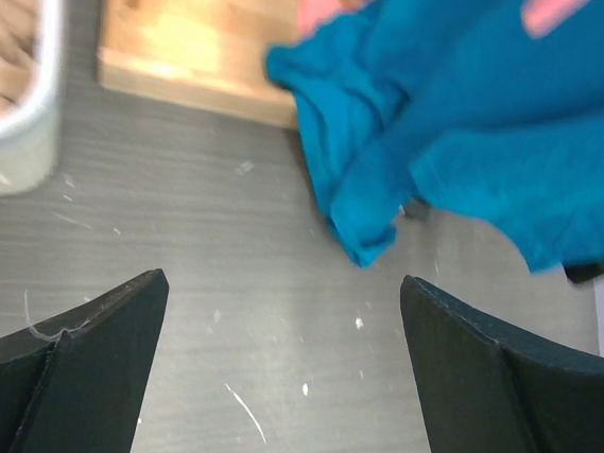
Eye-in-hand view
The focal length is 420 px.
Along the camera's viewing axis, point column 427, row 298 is 12 centimetres out.
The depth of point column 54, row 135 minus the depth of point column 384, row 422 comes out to -16 centimetres.
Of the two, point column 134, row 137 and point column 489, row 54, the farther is point column 134, row 137.
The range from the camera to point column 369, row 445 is 51 centimetres.
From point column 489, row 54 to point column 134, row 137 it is 36 centimetres.
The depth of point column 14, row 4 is 35 centimetres.
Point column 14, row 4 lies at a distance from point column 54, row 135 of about 11 centimetres.
